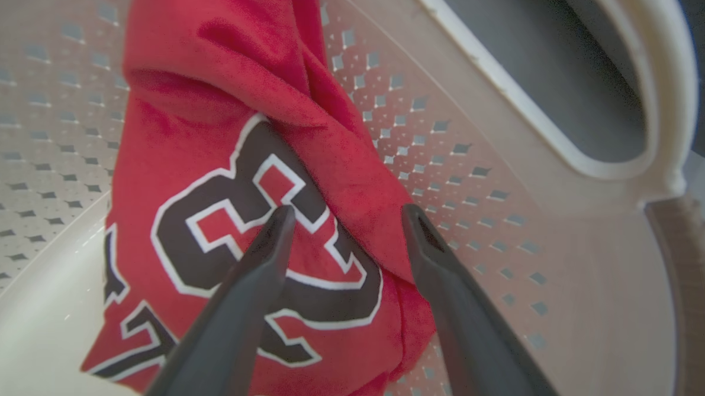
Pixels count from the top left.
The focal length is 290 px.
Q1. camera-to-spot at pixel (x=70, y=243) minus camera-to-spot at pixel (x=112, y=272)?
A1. 4.6 cm.

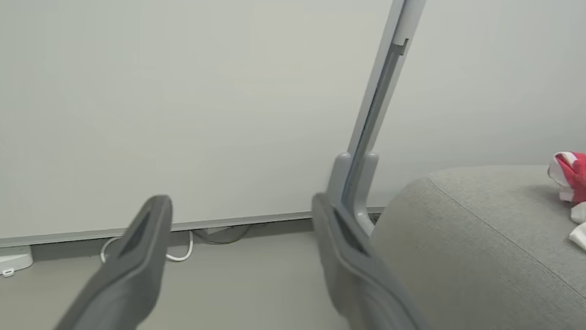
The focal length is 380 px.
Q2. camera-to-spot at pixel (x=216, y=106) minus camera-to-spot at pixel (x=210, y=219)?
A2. -12.0 cm.

